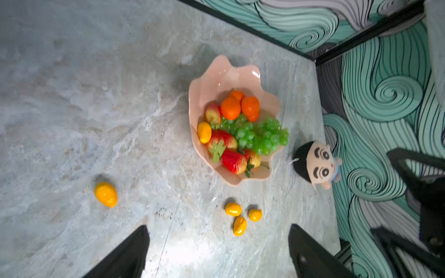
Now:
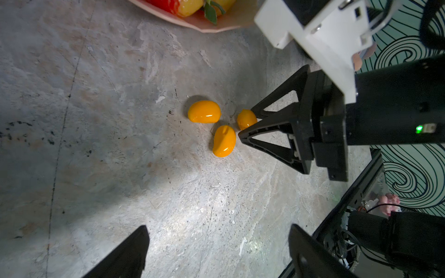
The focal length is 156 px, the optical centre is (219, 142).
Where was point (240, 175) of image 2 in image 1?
[244, 246]
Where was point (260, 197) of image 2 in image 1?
[253, 264]
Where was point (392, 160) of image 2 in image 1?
[357, 254]
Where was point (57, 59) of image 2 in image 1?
[181, 180]
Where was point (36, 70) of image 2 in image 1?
[173, 185]
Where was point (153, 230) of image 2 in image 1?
[196, 271]
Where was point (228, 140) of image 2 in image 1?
[242, 227]
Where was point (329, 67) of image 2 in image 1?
moved
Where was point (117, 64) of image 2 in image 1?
[201, 181]
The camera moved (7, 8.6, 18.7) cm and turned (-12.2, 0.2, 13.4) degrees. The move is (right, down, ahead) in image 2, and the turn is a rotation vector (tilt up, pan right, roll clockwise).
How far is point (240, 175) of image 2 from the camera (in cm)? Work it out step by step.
Same point in image 1: (244, 246)
Lens distortion: small, but non-square pixels can throw off triangulation
Depth by eye ≈ 21.7 cm
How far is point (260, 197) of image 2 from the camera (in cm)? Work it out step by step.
Same point in image 1: (253, 264)
Lens distortion: small, but non-square pixels can throw off triangulation
Depth by eye ≈ 23.3 cm
